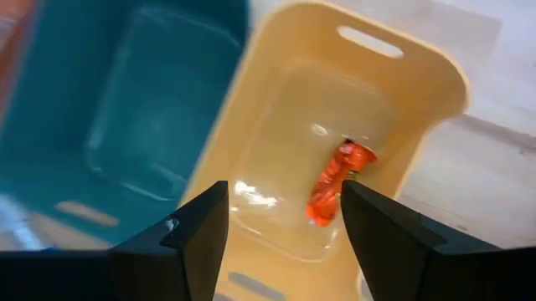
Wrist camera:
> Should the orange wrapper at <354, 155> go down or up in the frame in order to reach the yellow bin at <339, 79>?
up
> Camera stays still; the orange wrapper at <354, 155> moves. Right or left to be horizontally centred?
left
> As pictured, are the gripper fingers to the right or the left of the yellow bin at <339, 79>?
left
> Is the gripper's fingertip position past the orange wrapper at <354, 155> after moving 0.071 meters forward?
no
